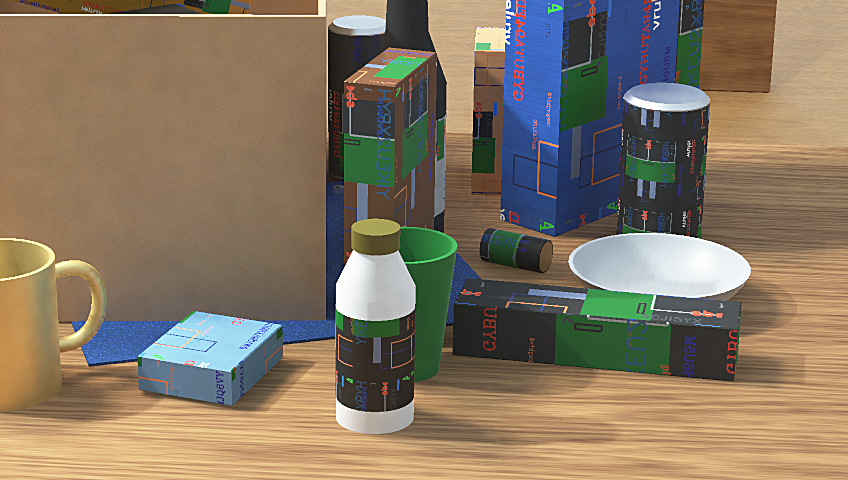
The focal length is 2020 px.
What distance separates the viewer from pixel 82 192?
4.557 feet

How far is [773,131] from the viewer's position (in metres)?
4.077

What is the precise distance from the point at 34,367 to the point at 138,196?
16.0 cm

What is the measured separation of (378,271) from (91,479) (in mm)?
212

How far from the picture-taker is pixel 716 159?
179.0 cm

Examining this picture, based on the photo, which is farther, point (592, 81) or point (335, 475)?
point (592, 81)

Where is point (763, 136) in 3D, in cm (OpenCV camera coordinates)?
(67.8, -20.7, 404.5)

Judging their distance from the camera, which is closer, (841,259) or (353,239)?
(353,239)

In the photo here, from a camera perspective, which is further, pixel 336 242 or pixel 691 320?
pixel 336 242

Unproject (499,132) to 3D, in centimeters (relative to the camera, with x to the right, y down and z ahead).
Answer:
(6.2, -8.9, 167.1)

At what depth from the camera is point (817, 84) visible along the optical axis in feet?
14.442

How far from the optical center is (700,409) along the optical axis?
1306 millimetres

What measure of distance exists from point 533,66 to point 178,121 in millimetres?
323

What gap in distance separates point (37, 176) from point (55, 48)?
0.301 ft

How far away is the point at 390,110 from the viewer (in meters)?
1.334

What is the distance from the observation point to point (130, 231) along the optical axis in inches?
55.14

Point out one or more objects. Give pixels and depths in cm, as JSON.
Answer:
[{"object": "box", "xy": [597, 329], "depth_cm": 135.3}, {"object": "mug", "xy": [37, 321], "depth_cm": 128.1}]

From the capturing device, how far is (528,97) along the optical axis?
1.581 metres
